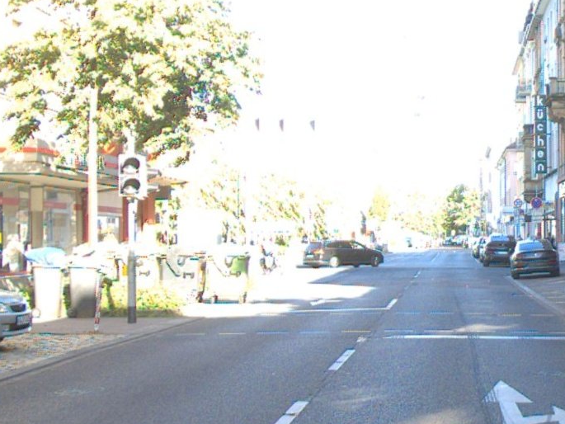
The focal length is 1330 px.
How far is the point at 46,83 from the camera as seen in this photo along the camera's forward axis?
2937 cm

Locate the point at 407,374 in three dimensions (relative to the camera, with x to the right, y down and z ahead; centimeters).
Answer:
(138, 172, 1476)

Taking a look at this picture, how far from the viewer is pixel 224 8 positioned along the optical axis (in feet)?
131

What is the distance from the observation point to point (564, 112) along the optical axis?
231ft

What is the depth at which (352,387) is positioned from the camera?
1350 centimetres

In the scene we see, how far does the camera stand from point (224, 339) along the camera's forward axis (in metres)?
21.0

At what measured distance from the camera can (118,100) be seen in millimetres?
28999

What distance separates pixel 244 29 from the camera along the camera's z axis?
40.2 meters

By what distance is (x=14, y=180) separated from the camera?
39.5 m

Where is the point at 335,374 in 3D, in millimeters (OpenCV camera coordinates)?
(589, 1725, 14937)

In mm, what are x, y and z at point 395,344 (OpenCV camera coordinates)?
(1646, 1842, 19456)

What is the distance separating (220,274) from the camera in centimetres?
3389
